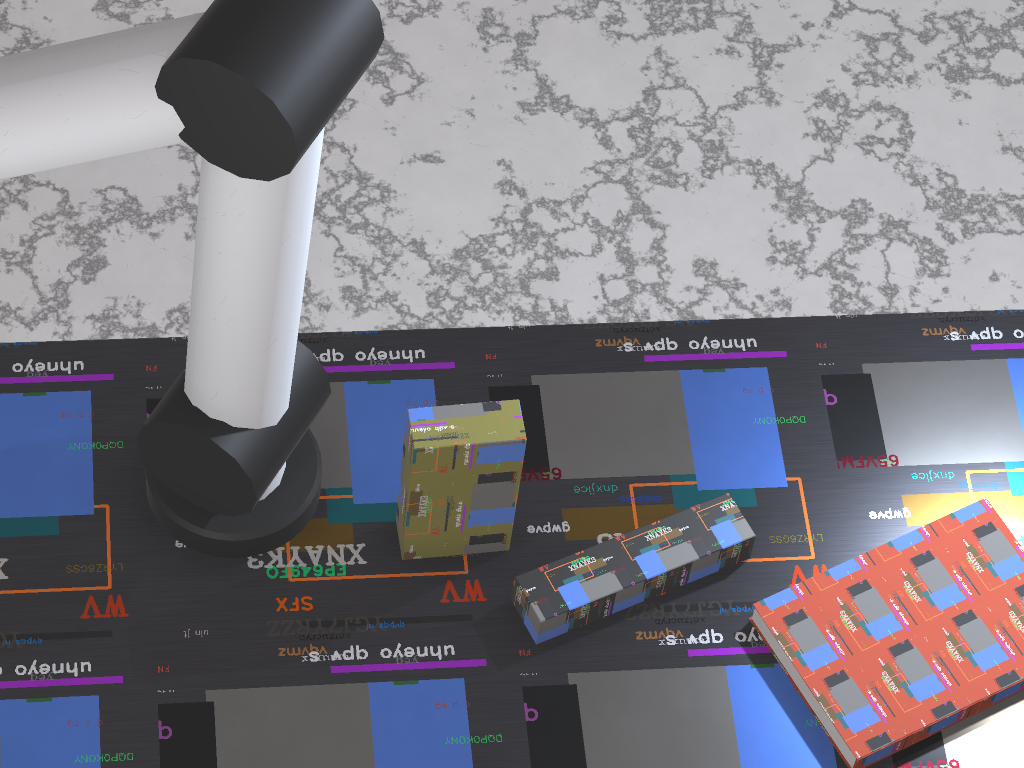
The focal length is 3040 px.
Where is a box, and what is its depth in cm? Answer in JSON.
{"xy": [460, 478], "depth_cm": 240.0}
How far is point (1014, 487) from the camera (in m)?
2.58
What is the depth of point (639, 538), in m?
2.48
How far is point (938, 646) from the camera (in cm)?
246.1
